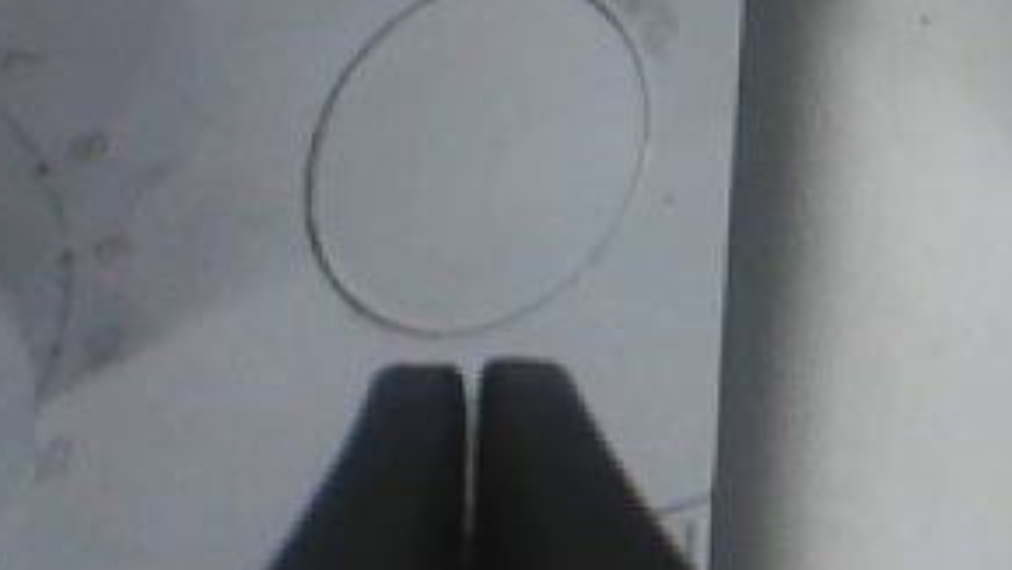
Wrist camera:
Question: Set the gripper width for the round button: how wide is it? Round it.
Answer: 0.04 m

